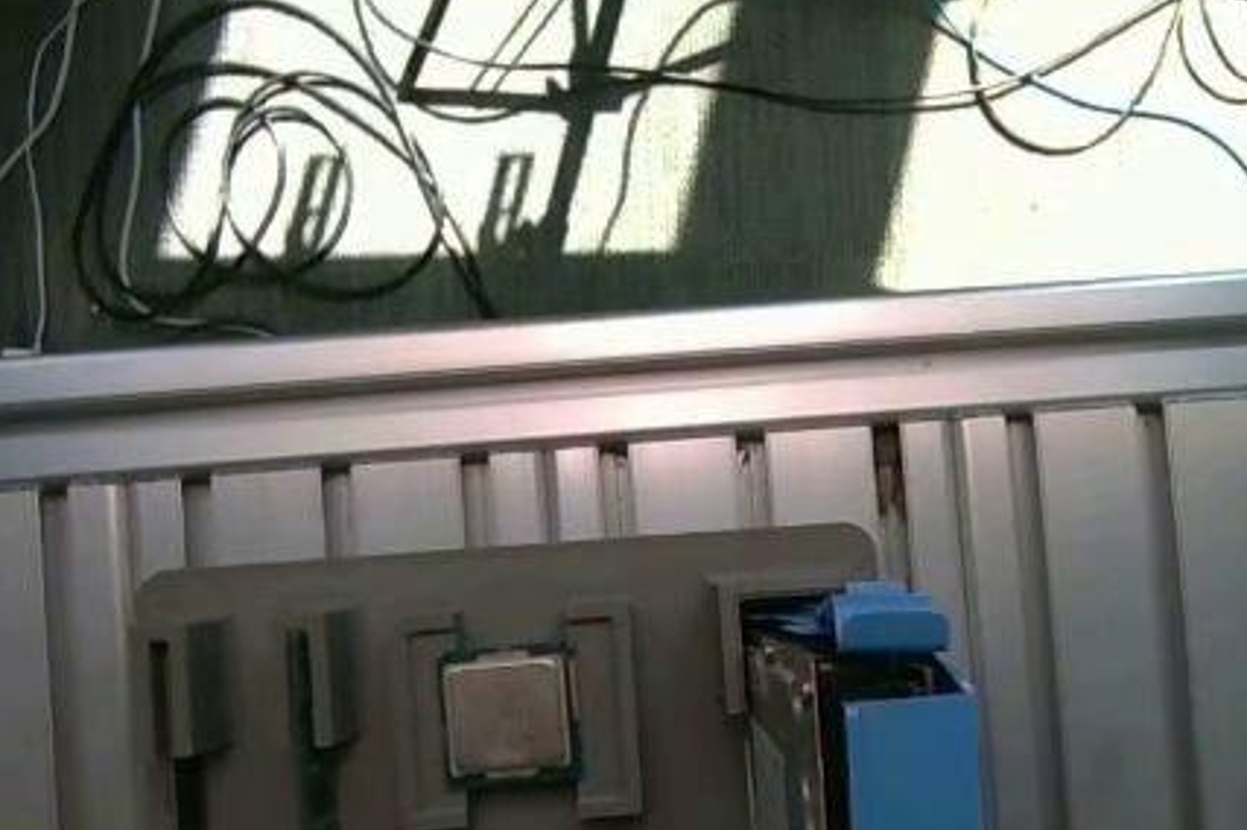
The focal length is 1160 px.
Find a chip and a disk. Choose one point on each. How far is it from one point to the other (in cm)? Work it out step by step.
Chip: at (506, 711), depth: about 31.2 cm
Disk: at (906, 767), depth: about 17.7 cm
Difference in the image plane: about 9.0 cm
Depth difference = 31.2 - 17.7 = 13.5 cm
Total distance = sqrt(difference in the image plane^2 + depth difference^2) = sqrt(9.0^2 + 13.5^2) = 16.2 cm
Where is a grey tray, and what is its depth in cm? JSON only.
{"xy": [252, 699], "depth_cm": 31.6}
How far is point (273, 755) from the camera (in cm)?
31.7
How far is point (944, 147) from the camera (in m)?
1.212
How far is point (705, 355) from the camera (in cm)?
33.9
